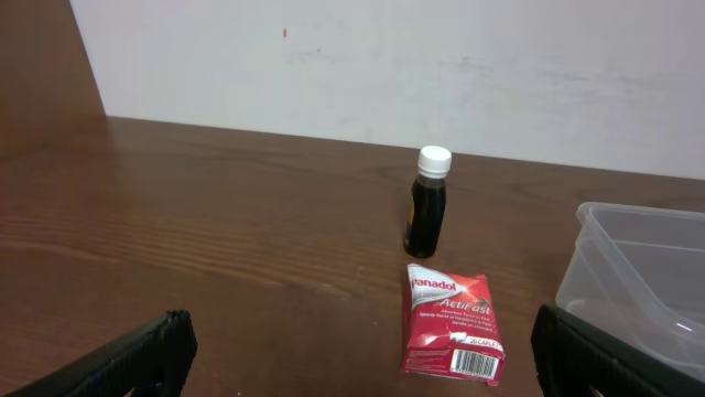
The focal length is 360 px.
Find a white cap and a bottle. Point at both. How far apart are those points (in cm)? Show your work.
White cap: pixel (434, 156), depth ≈ 32.3 cm
Bottle: pixel (424, 221), depth ≈ 34.7 cm
Gap in the image plane ≈ 6.0 cm
Depth gap = 34.7 − 32.3 = 2.4 cm
Distance = √(gap in the image plane² + depth gap²) = √(6.0² + 2.4²) = 6.5 cm
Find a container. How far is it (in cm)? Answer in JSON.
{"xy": [632, 287], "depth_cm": 22.4}
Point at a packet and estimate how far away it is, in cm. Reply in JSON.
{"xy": [454, 342], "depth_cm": 25.0}
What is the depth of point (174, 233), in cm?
38.8
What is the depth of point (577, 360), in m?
0.068
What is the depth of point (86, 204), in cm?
42.6
